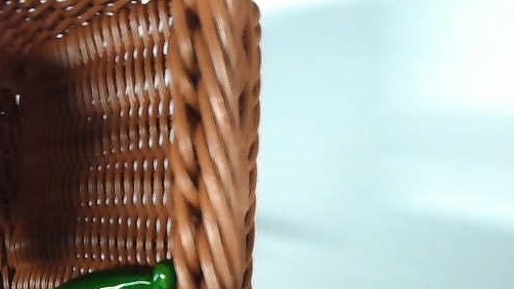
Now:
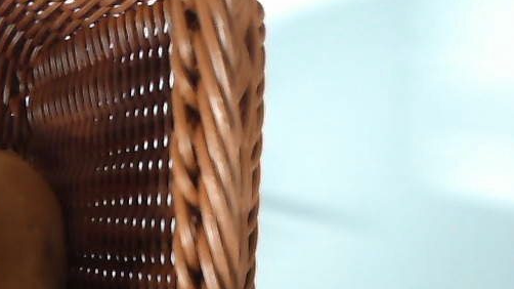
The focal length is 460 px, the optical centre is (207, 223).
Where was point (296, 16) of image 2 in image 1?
hidden
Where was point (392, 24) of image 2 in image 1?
[300, 64]
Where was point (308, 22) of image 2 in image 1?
hidden
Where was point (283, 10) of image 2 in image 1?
hidden
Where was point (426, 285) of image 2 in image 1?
out of view
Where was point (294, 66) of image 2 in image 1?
hidden
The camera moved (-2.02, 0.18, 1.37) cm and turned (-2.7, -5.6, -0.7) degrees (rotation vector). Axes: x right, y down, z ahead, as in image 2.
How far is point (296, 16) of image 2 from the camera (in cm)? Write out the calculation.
In image 1: hidden, so can't triangulate
Estimated depth ≈ 33.7 cm
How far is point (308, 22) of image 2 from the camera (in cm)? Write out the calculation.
In image 1: hidden, so can't triangulate
Estimated depth ≈ 32.9 cm
